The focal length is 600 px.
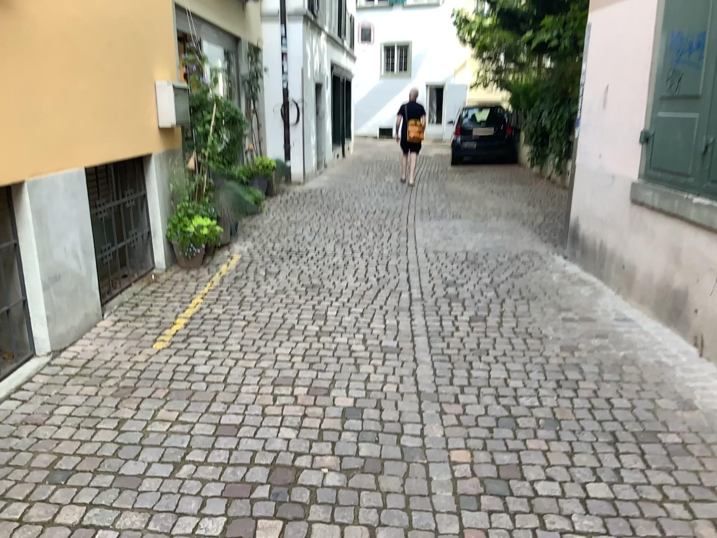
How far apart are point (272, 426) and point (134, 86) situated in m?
2.98

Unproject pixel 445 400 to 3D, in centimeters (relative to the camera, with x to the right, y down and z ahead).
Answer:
(46, 65, 297)

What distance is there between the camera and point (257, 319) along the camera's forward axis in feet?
13.2

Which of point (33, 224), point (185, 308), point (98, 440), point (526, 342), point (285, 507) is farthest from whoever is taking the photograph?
point (185, 308)

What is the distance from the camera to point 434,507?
2193mm

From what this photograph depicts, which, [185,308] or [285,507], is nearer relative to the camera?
[285,507]

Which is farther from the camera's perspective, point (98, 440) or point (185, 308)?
point (185, 308)

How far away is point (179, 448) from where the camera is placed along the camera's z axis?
2520mm

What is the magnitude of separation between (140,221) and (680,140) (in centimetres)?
392

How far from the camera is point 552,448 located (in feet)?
8.38

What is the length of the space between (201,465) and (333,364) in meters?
1.11

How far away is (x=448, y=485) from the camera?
232 cm

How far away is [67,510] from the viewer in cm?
211

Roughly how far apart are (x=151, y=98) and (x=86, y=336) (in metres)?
2.12

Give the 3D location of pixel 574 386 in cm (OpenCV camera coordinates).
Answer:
(115, 61, 309)

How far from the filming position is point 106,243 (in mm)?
4109

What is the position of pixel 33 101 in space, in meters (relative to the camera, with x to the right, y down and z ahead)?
(-1.67, -0.88, 3.12)

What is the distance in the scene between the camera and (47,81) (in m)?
3.25

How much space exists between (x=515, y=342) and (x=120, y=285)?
287cm

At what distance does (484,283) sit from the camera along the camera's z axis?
16.0 feet

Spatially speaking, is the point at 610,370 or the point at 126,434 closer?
the point at 126,434

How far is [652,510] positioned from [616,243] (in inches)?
112

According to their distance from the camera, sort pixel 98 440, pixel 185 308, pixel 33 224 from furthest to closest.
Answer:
pixel 185 308, pixel 33 224, pixel 98 440
